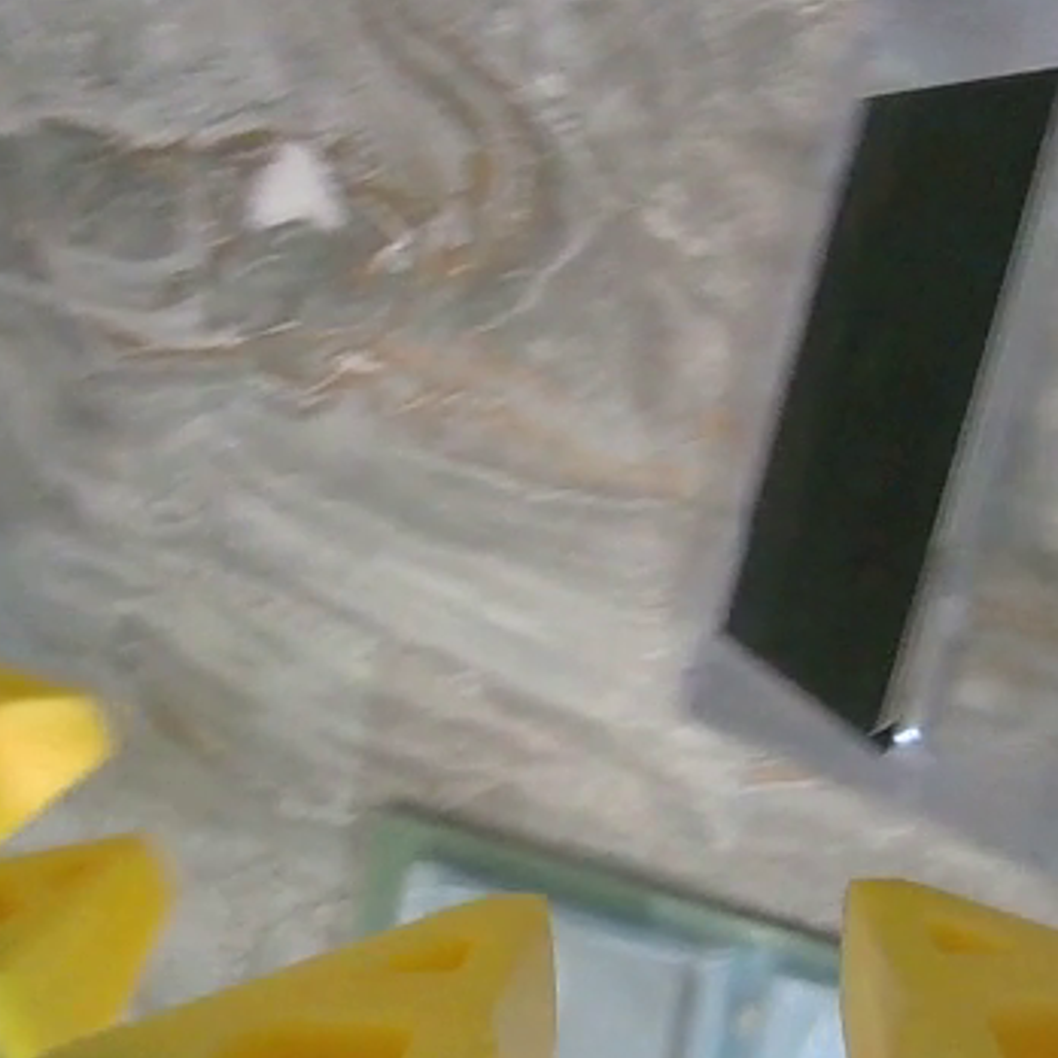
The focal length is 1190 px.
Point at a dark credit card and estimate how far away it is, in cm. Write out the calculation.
Location: (895, 402)
Opposite edges: (796, 688), (970, 83)
Size in pixels = √((970 - 796)² + (688 - 83)²) = 630 px
True size ≈ 8.8 cm
Depth = focal length · true size / size in pixels = 1190 · 8.8 / 630 = 16.6 cm
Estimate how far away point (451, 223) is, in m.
0.224
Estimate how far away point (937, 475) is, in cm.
15.4
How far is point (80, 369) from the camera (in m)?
0.254
